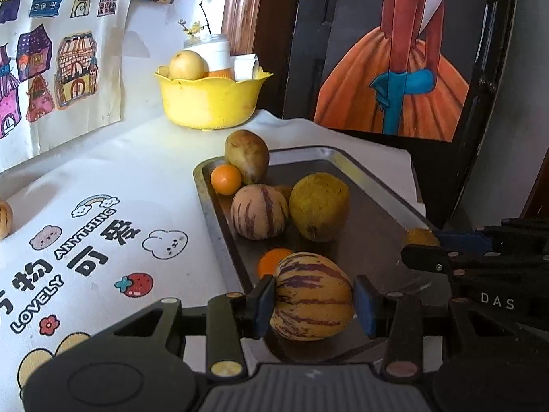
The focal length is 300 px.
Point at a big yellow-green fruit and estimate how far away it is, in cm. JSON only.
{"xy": [320, 207], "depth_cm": 24.3}
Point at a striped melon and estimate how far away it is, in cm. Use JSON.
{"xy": [311, 295], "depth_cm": 14.7}
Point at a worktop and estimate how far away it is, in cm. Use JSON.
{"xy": [110, 172], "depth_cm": 31.8}
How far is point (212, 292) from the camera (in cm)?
20.1
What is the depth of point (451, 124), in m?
1.043
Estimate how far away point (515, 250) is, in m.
0.184
